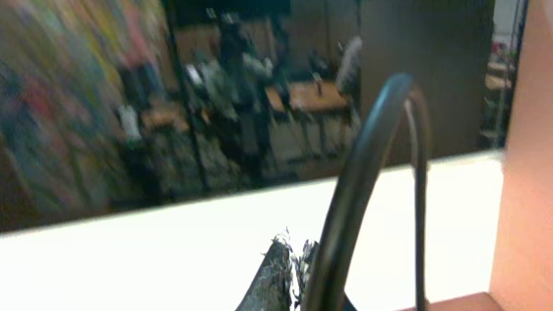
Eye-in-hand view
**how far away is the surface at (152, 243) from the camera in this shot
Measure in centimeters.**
66.6 cm

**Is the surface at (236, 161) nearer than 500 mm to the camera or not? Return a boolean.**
false

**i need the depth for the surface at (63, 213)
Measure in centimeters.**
71.8 cm

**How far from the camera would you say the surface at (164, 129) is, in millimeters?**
678 mm

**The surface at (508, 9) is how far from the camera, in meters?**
0.616 m

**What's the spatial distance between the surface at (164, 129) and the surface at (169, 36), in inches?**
7.3 in

